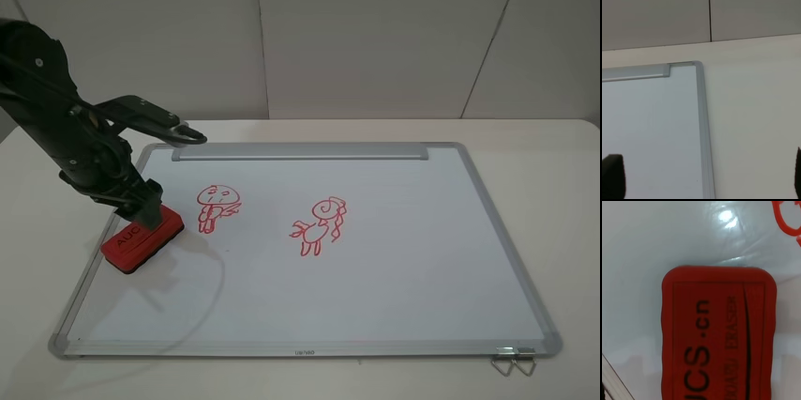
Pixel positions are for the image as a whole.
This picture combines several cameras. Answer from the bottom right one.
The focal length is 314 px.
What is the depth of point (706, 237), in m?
0.172
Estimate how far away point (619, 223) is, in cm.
17.3
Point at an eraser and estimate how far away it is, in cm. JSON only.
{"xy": [718, 350], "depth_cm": 15.9}
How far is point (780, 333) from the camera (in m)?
0.179
